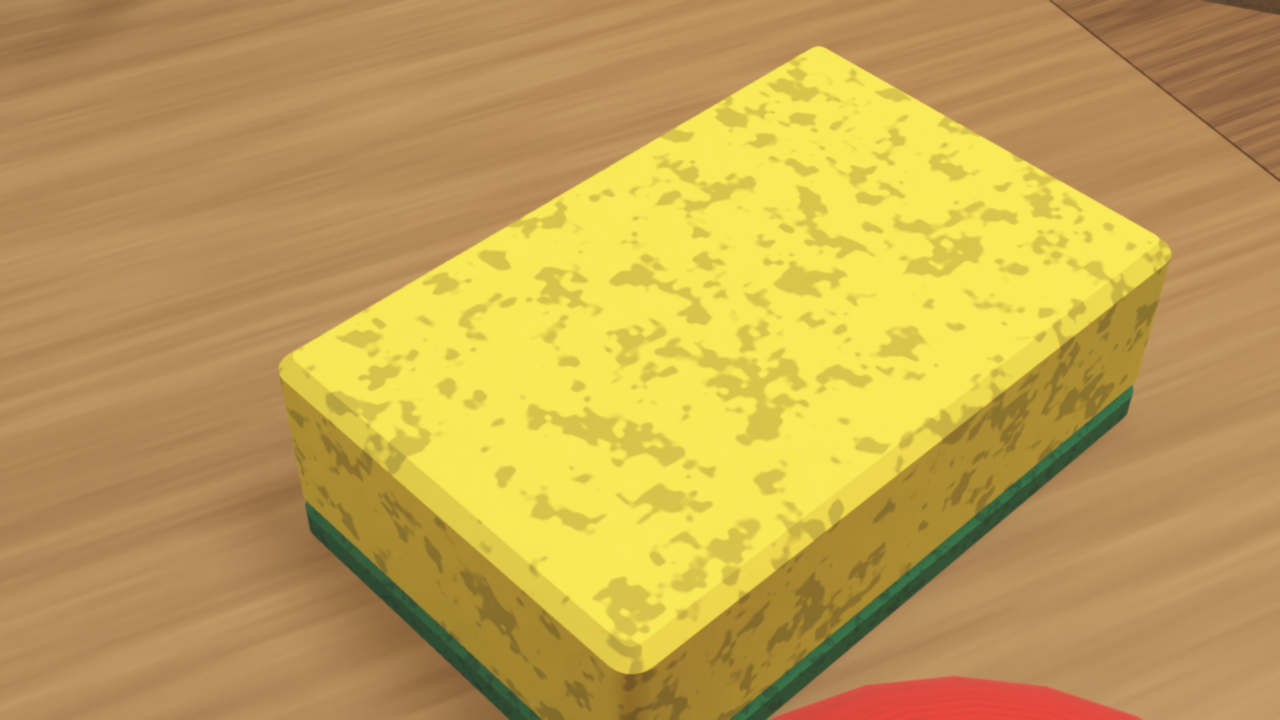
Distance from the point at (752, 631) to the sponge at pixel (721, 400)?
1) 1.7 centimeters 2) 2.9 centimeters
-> 2) 2.9 centimeters
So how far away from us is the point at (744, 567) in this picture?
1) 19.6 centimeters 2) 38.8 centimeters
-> 1) 19.6 centimeters
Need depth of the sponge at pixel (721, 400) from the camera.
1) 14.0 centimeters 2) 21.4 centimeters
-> 2) 21.4 centimeters
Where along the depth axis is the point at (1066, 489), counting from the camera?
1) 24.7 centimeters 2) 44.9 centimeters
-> 1) 24.7 centimeters
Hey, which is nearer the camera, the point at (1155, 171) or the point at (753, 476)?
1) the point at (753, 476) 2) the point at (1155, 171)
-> 1) the point at (753, 476)
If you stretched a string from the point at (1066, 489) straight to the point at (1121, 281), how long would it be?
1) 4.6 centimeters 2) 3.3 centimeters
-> 2) 3.3 centimeters
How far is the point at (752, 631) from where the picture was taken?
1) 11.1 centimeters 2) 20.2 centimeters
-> 2) 20.2 centimeters
